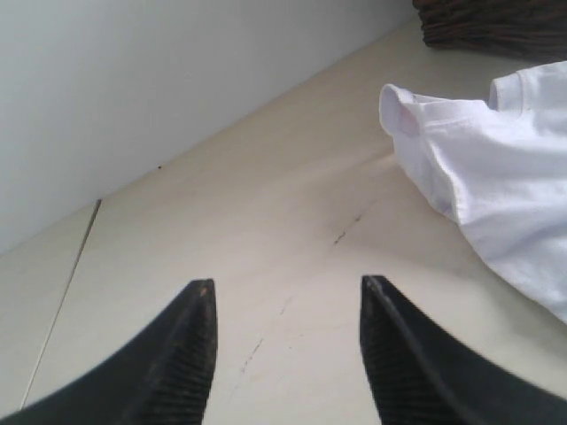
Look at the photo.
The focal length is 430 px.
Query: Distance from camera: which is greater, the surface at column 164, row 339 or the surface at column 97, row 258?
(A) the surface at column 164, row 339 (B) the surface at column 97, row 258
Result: B
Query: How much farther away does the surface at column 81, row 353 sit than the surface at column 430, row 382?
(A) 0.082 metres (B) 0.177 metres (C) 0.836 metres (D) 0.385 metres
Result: D
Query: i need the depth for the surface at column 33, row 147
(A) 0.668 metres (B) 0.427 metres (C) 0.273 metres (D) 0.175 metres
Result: A
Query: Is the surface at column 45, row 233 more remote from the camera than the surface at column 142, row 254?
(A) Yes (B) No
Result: A
